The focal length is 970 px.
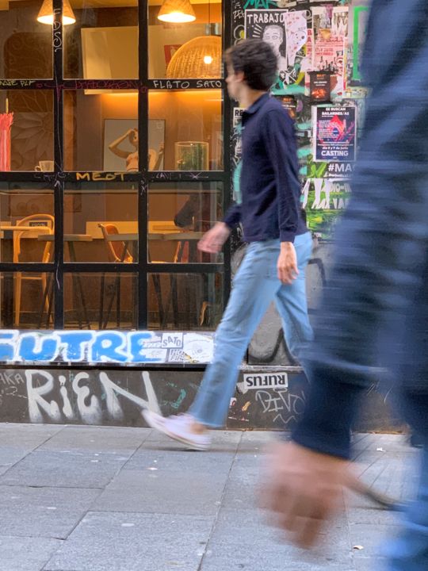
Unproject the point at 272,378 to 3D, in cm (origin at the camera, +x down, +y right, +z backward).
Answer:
(60, 37, -621)

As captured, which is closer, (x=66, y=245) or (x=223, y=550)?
(x=223, y=550)

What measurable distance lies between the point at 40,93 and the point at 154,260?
135cm

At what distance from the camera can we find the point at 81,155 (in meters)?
6.43

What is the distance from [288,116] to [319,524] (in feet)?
11.6

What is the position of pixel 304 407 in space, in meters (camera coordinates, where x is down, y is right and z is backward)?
(0.19, 0.14, -1.51)

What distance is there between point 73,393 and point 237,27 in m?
2.59

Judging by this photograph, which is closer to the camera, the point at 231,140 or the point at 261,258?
the point at 261,258

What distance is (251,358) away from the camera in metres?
6.24

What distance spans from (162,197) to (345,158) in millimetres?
1226

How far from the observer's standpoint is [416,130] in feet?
4.87

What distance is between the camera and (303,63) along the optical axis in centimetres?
614

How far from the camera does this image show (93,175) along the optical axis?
21.1 feet

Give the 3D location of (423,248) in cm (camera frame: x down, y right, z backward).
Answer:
(-6, 33, -150)

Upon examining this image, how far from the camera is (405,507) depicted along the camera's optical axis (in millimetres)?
1712

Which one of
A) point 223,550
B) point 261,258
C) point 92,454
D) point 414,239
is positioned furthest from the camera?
point 92,454

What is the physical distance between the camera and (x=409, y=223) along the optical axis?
1.46 metres

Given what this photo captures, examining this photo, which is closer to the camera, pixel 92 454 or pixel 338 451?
pixel 338 451

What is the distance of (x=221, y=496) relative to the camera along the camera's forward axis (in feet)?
15.5

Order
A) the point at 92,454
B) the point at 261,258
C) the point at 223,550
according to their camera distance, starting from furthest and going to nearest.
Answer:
the point at 92,454, the point at 261,258, the point at 223,550

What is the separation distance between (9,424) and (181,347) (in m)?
1.24

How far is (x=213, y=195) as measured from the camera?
636 cm

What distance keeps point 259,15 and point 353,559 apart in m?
3.63
